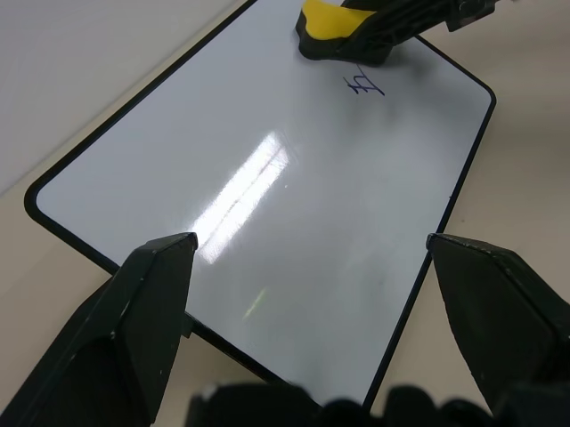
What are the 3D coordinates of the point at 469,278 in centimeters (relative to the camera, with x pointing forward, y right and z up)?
(8.3, 4.4, -1.5)

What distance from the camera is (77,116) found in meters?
0.19

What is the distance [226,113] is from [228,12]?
0.276 ft

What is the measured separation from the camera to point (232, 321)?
0.563ft

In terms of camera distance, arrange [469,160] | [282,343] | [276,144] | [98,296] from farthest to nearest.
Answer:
1. [469,160]
2. [276,144]
3. [282,343]
4. [98,296]

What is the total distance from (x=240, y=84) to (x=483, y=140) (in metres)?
0.19

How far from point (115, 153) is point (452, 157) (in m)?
0.22

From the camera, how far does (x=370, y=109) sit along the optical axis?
0.24 meters

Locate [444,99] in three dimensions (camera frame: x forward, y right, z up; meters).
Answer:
(0.269, 0.123, 0.090)

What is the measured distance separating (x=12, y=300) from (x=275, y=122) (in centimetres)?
16.4

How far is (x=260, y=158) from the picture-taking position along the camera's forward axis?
0.674 ft

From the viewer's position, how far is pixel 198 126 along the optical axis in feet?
0.65

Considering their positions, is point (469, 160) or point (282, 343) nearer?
point (282, 343)

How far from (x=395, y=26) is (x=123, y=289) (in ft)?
0.74

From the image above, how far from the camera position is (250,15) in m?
0.24

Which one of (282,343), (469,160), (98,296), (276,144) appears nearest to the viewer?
(98,296)

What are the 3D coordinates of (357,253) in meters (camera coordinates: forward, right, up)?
(0.203, 0.042, -0.022)

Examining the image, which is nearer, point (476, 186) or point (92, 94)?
point (92, 94)

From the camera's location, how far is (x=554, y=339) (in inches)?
2.37

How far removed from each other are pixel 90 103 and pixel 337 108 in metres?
0.15

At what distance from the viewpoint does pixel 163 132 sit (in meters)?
0.19

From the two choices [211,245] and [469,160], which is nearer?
[211,245]

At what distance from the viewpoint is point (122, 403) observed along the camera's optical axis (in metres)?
0.06
